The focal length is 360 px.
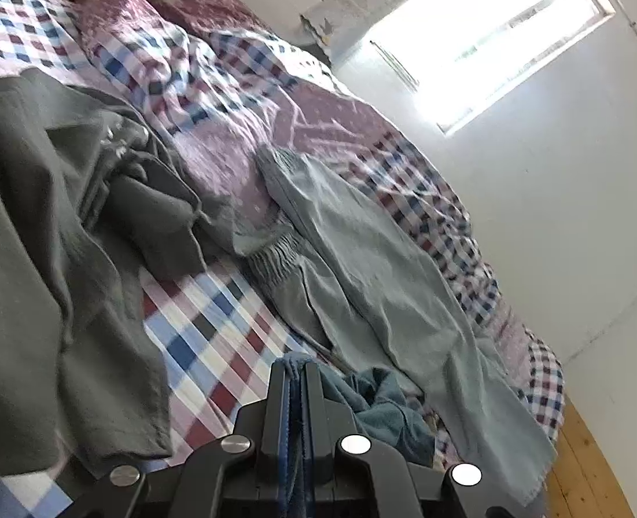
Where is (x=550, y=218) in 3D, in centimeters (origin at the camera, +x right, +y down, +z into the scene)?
(91.1, -17.2, 117.7)

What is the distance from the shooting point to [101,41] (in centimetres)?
39.5

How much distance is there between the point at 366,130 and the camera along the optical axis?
764 millimetres

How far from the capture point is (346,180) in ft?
2.241

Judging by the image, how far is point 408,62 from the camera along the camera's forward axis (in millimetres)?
1168

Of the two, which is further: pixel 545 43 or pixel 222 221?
pixel 545 43

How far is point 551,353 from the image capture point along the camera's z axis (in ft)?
2.831

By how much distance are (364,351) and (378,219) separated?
26.0 cm

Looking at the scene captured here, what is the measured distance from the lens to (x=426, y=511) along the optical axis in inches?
2.41

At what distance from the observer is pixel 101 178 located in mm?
223

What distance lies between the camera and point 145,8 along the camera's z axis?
1.613 ft

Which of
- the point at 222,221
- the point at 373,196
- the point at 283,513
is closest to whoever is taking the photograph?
the point at 283,513

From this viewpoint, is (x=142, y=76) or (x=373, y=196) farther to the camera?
(x=373, y=196)

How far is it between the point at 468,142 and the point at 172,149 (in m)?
1.064

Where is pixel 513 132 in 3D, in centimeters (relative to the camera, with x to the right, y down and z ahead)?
(71.8, -46.8, 110.8)

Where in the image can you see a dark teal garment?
[383,401]

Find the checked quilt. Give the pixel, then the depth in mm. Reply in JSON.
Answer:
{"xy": [239, 72], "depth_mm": 671}

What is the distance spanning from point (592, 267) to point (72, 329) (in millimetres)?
1689

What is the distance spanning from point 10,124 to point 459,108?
1.354 meters
